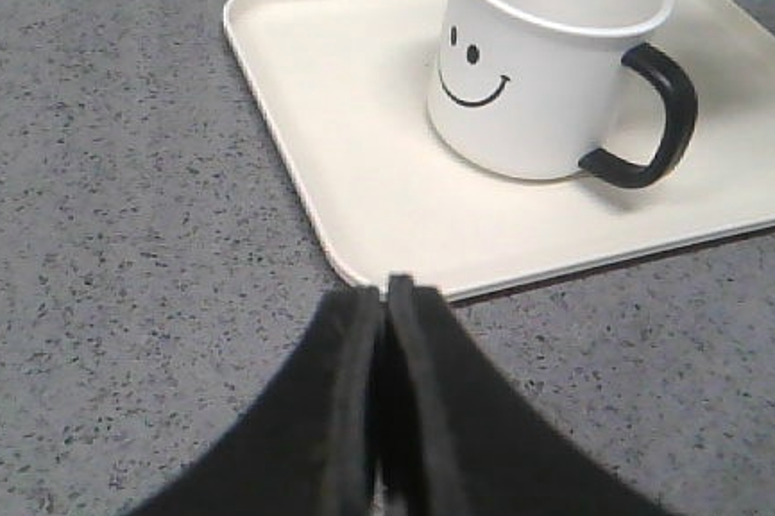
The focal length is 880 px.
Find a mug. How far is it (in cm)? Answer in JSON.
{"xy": [555, 2], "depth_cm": 41.1}
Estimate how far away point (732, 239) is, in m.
0.385
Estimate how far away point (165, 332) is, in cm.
30.5
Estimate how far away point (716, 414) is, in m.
0.314
